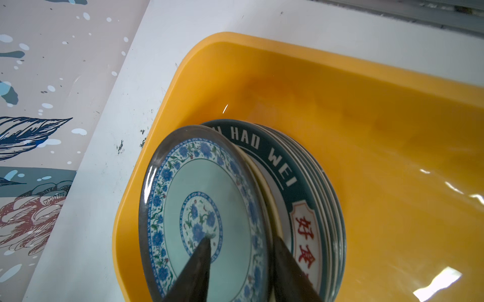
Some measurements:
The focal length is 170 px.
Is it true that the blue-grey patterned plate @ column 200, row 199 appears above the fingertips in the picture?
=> Yes.
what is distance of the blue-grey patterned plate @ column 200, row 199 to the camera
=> Approximately 137 millimetres.
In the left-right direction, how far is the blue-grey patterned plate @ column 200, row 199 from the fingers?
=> Approximately 31 millimetres to the left.
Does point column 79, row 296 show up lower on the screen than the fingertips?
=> Yes.
